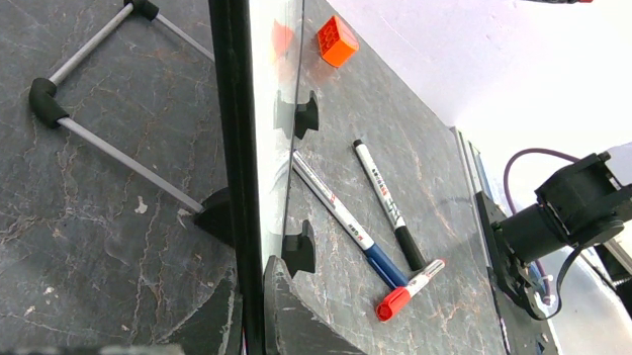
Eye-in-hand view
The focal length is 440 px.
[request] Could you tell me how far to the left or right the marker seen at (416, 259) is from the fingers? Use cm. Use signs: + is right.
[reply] +13.7
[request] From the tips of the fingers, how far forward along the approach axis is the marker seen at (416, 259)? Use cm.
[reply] 12.9
